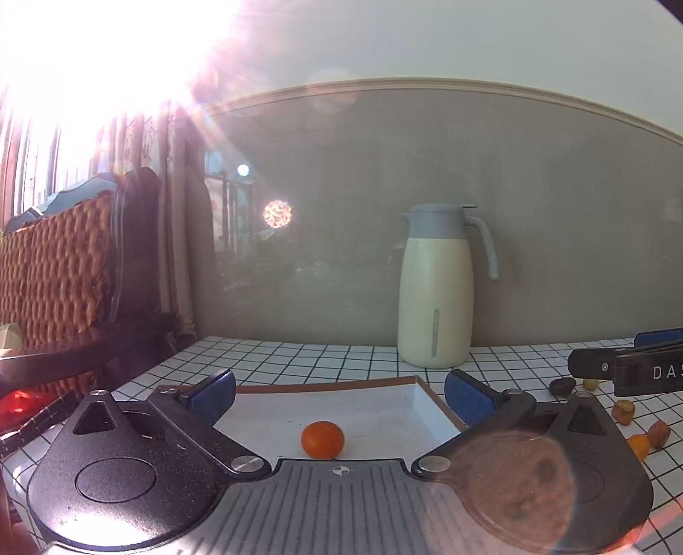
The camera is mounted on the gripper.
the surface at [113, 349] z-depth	46.1 cm.
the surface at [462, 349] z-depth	51.2 cm.
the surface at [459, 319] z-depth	49.9 cm.
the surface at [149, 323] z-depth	56.9 cm.
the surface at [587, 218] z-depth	54.0 cm.
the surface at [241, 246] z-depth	68.8 cm.
